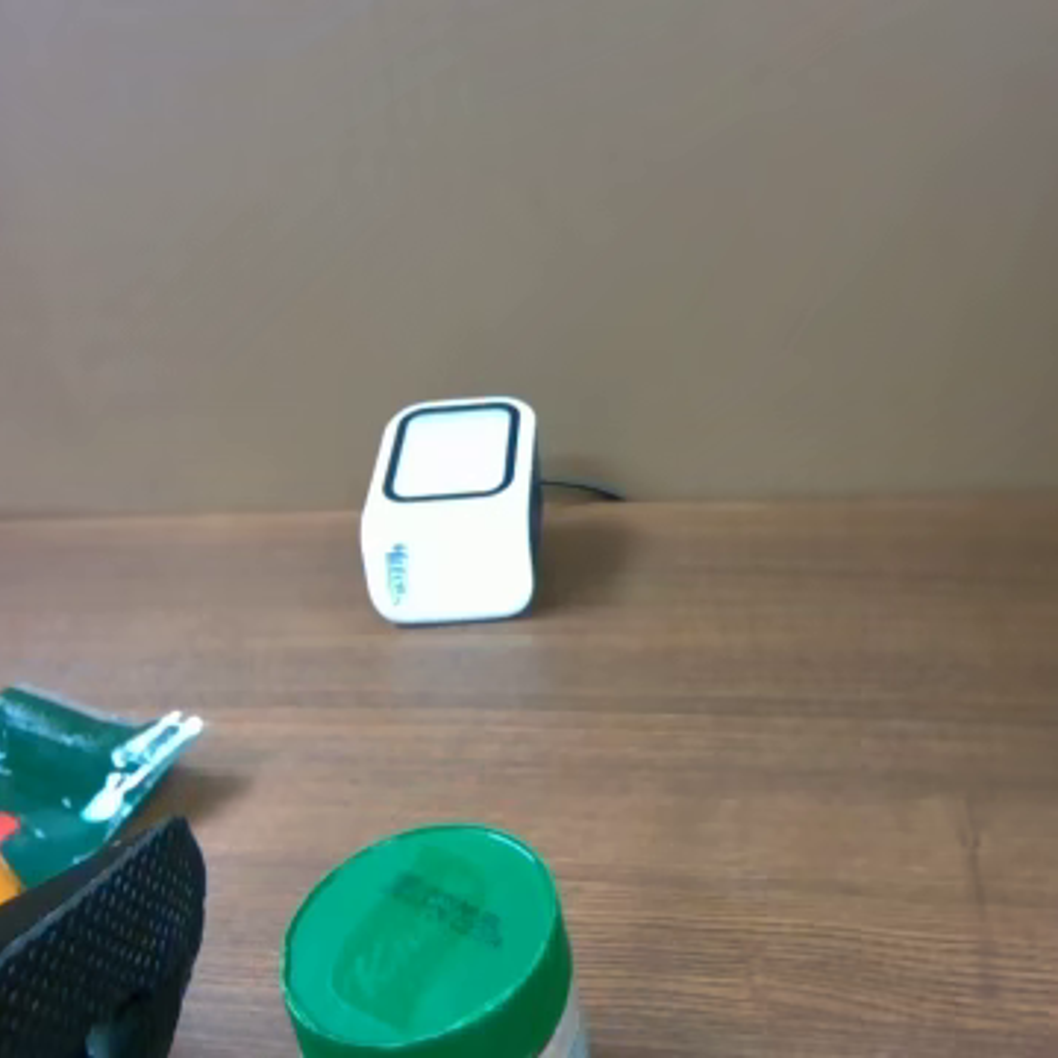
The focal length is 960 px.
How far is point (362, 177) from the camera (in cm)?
57.3
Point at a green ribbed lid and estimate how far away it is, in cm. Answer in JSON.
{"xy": [427, 968], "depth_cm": 21.1}
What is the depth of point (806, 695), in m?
0.43
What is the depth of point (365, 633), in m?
0.51
